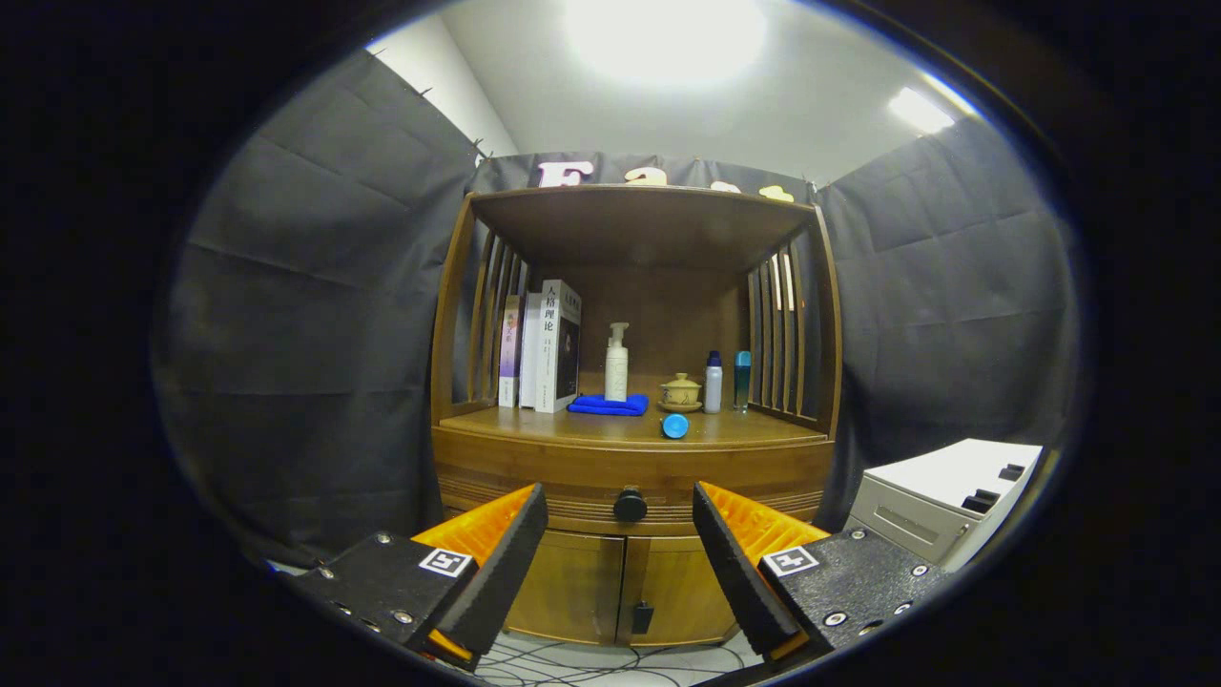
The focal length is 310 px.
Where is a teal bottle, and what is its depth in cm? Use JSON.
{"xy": [742, 380], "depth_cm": 60.0}
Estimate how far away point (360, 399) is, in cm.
66.0
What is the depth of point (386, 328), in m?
0.783
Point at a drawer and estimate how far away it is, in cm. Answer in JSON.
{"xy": [534, 472], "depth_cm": 33.0}
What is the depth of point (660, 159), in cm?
121.8
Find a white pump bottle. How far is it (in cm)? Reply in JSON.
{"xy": [617, 364], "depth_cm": 59.0}
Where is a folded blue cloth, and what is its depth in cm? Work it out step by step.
Location: (608, 405)
Opposite edges: (569, 404), (648, 404)
Size in pixels = 648 - 569 = 79 px
Actual size: about 13.9 cm
Distance = focal length * actual size / size in pixels = 310 * 13.9 / 79 = 54.5 cm
